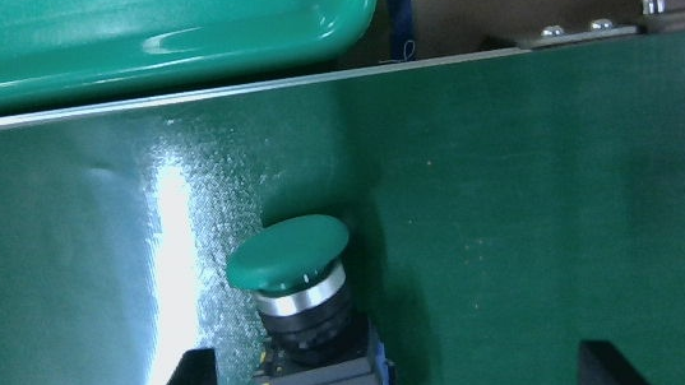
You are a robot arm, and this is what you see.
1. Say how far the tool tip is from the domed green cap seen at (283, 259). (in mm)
~42 millimeters
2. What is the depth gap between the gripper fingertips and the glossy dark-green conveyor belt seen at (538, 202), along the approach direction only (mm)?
~32 millimeters
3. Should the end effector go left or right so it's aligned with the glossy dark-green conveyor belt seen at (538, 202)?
Right
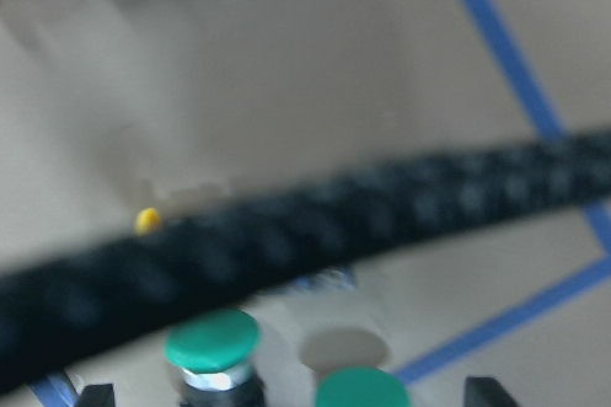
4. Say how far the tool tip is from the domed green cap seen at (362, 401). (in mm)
~95 millimeters
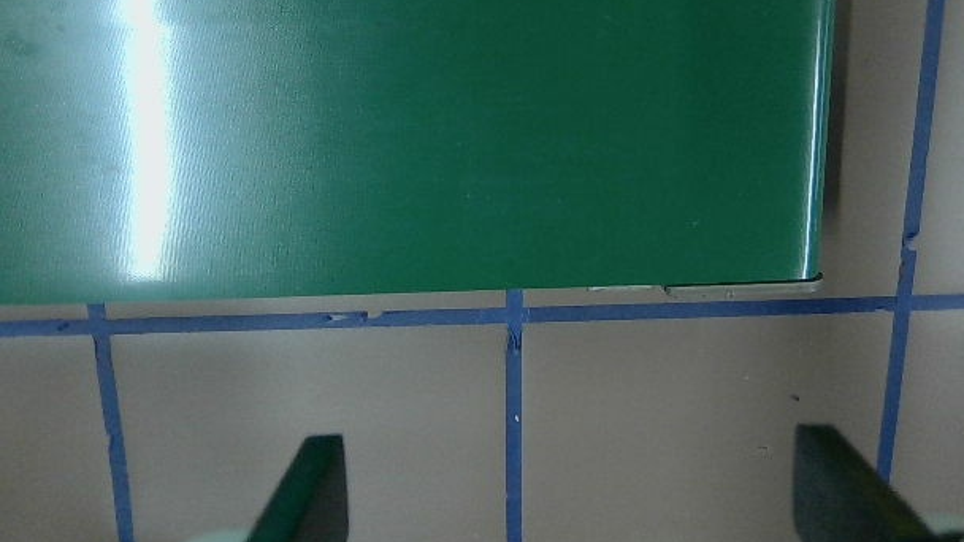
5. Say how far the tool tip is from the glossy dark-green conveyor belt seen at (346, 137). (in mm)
~220 millimeters
